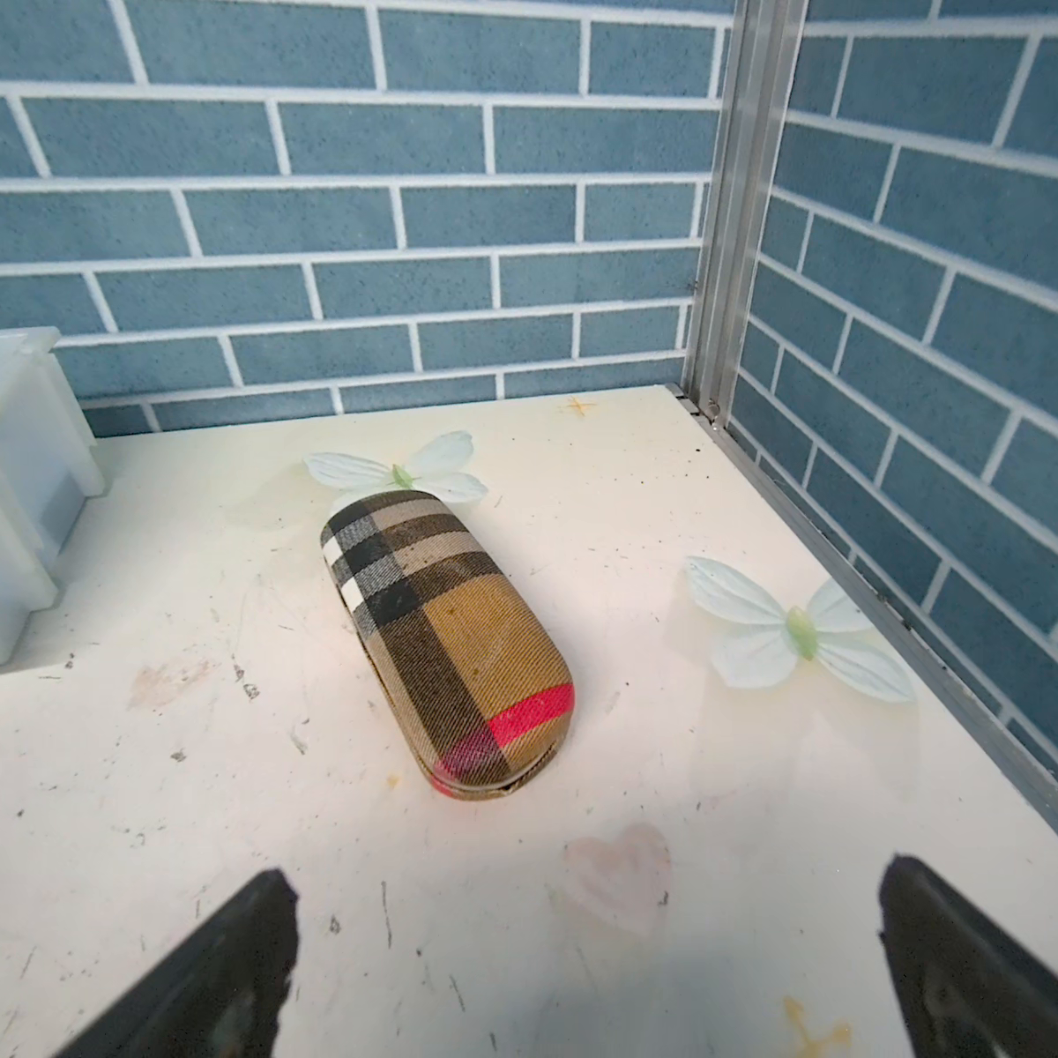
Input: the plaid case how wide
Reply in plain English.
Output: 61 mm, roughly.
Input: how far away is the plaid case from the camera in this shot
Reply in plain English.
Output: Around 229 mm.
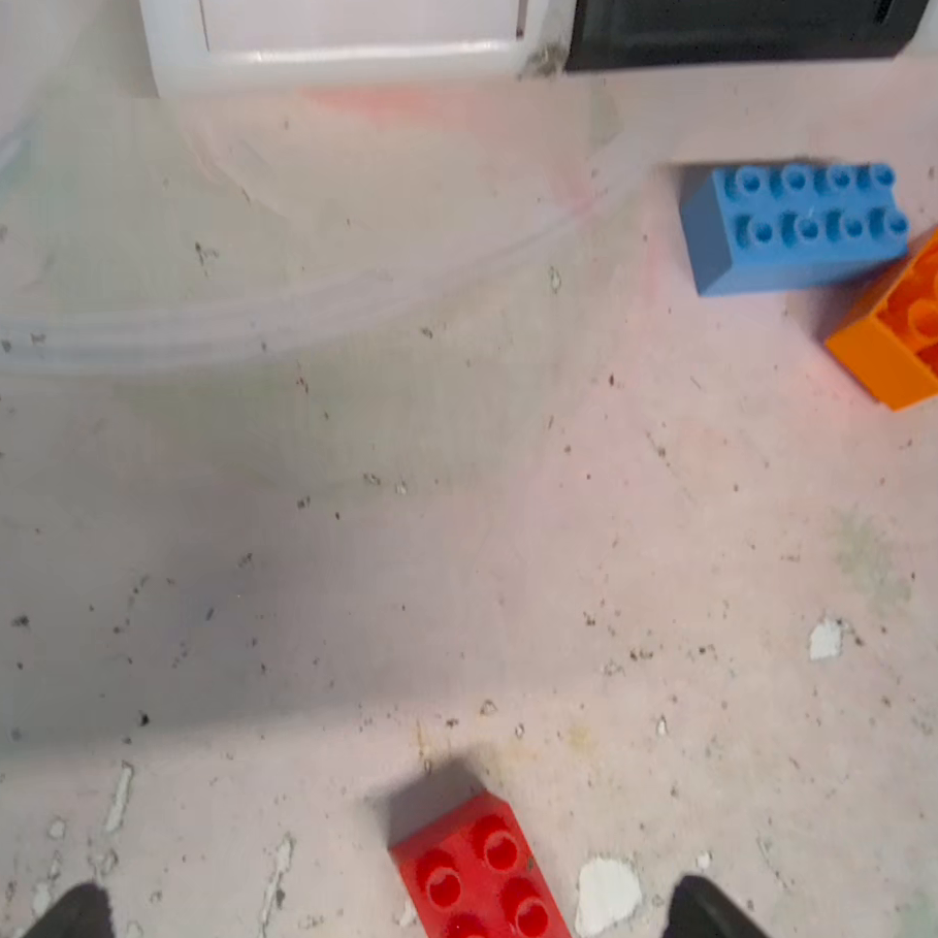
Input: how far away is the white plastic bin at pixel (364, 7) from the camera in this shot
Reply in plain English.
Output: Around 190 mm.
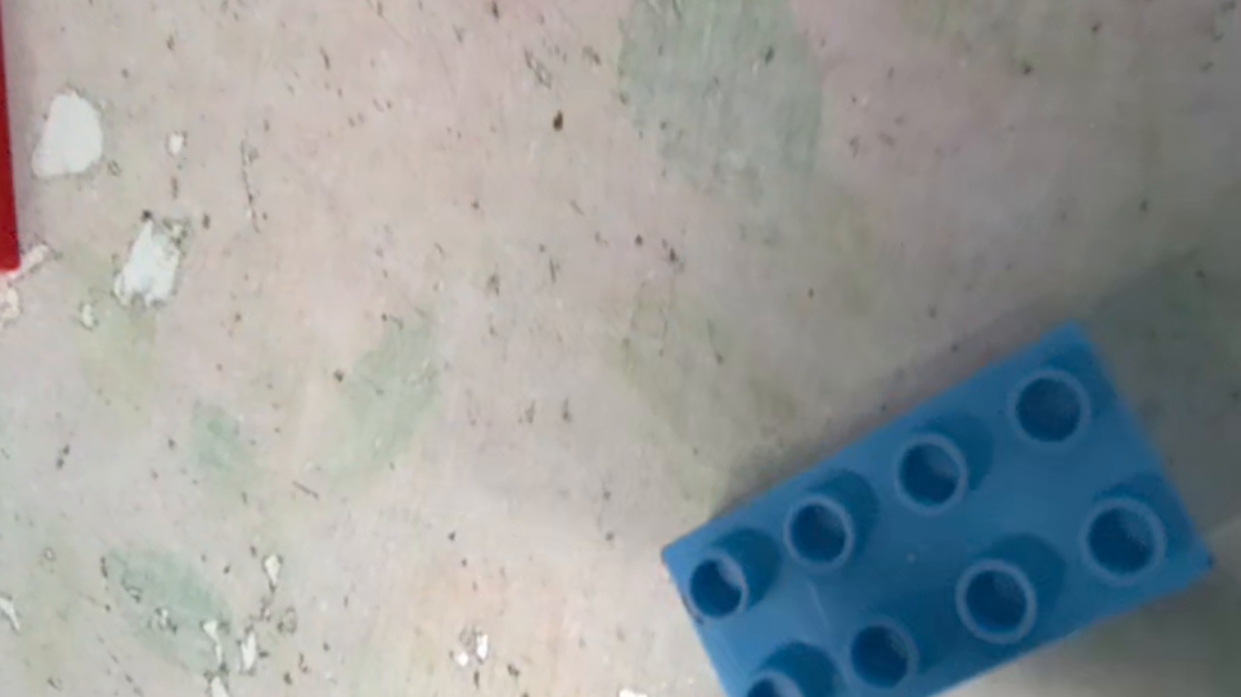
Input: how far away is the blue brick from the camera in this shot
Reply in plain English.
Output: Around 133 mm.
